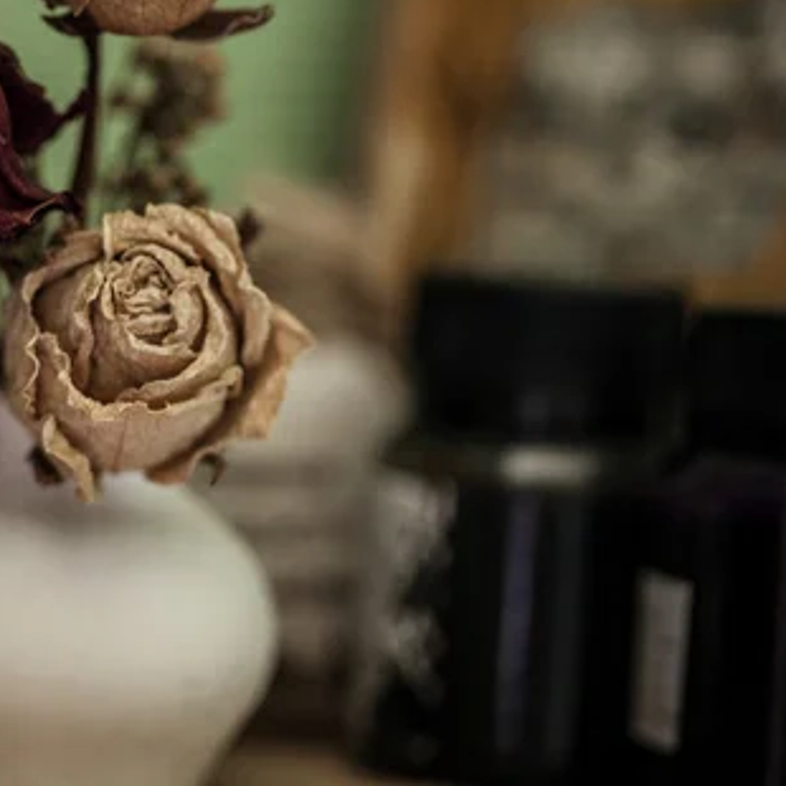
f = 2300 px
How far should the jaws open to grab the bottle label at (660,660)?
0.8 centimeters

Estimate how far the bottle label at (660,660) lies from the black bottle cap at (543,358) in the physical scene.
5.3 centimeters

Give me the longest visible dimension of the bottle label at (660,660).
2.8 centimeters

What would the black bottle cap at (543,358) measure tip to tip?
4.5 centimeters

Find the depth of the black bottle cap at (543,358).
38.8 centimeters

